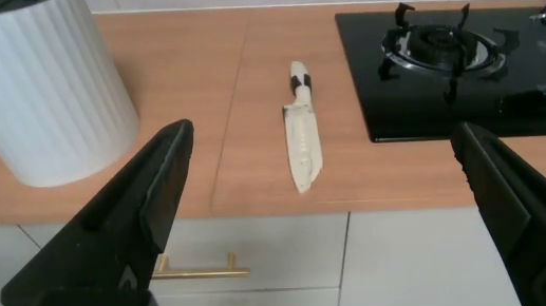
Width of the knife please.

0.041 m

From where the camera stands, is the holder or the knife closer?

the holder

